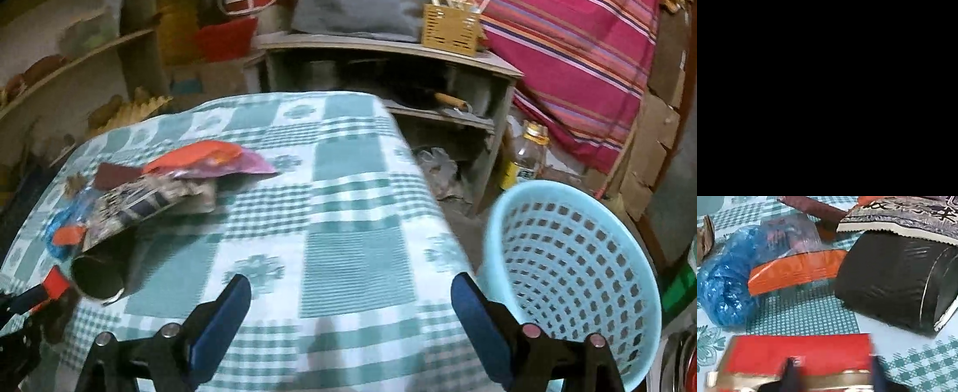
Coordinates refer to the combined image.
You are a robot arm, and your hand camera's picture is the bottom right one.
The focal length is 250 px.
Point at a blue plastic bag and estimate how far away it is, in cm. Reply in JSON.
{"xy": [730, 283], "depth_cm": 16.1}
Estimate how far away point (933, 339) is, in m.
0.156
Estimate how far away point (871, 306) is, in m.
0.160
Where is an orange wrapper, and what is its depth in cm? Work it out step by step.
Pixel: (792, 272)
Edge pixels: (748, 281), (843, 260)
Size in pixels = sqrt((843 - 748)^2 + (281 - 260)^2) = 97 px
Physical size ≈ 6.7 cm
Distance = focal length * physical size / size in pixels = 250 * 6.7 / 97 = 17.3 cm
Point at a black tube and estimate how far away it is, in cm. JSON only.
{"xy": [896, 283], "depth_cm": 14.3}
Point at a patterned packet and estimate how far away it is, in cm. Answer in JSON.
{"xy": [909, 218], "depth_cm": 15.8}
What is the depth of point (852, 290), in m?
0.160
